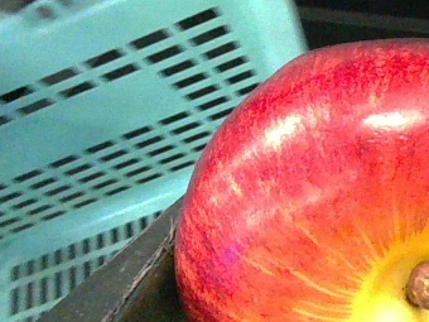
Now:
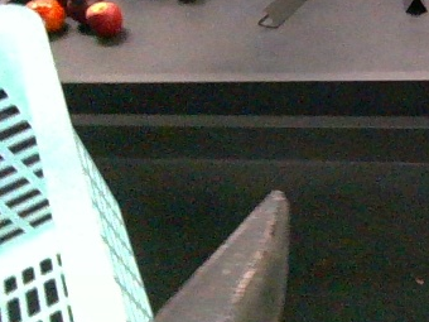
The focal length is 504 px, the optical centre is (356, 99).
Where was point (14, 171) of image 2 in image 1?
[225, 100]
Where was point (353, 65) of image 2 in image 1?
out of view
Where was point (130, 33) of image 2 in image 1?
out of view
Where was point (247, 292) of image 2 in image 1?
on the gripper
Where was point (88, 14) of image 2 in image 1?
out of view
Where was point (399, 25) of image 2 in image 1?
out of view
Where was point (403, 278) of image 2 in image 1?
out of view
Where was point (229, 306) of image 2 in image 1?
on the gripper
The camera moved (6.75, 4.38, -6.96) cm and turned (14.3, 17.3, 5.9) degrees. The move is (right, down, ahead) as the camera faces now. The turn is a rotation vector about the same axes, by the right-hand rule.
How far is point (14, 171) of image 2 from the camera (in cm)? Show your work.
Same point in image 1: (225, 100)
Lens distortion: too large to triangulate
Estimated depth ≈ 35.9 cm
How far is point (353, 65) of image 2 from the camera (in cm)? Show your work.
Same point in image 1: out of view, so can't triangulate
Estimated depth ≈ 97.1 cm
